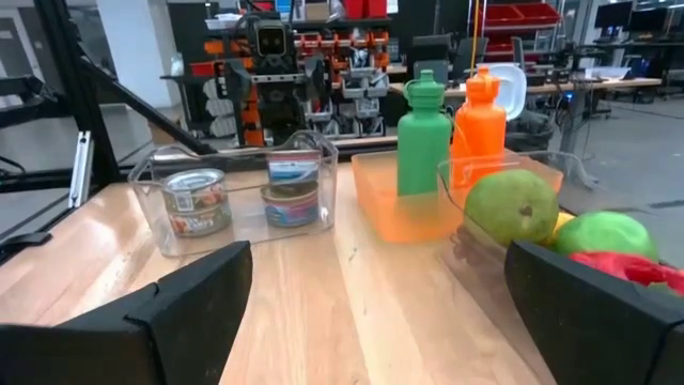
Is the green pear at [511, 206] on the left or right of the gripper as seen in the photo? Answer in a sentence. To center on the green pear at [511, 206], the arm must translate right.
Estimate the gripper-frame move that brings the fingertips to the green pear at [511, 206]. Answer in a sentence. In the end effector's own frame, reaching the green pear at [511, 206] takes a move of 0.135 m right, 0.060 m down and 0.182 m forward.
